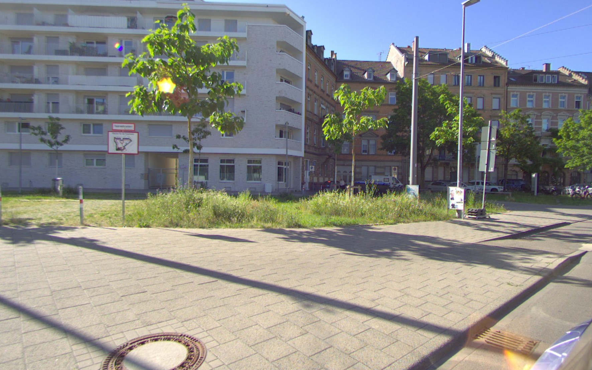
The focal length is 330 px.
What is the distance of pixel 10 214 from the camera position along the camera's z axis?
10110mm

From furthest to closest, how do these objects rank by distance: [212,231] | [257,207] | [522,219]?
[522,219], [257,207], [212,231]

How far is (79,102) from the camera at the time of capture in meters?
33.6

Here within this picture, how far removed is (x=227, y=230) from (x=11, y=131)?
122 feet

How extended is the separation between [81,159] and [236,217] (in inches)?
1240

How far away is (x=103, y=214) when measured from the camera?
10.3 meters

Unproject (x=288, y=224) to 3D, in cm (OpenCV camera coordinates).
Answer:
(-23, 107, 929)

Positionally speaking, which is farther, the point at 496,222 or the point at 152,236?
the point at 496,222

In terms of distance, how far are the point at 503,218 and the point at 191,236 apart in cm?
1253

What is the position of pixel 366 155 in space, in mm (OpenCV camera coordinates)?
(10451, -4219, 49960)

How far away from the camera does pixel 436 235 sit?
8856 mm

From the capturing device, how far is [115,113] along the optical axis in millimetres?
33258

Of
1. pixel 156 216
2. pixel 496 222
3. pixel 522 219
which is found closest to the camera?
pixel 156 216

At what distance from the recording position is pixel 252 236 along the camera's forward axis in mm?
7492

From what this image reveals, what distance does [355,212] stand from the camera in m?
12.0

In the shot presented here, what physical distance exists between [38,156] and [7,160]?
3142mm

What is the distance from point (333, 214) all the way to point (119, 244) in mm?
7123

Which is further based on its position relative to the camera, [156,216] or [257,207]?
[257,207]

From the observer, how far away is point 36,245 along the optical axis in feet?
19.6

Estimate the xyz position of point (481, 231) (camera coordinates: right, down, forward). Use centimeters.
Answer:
(560, 135, 1017)

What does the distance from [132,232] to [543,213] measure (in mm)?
18296

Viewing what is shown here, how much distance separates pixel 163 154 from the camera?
37.8 m

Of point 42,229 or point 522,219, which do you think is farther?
point 522,219
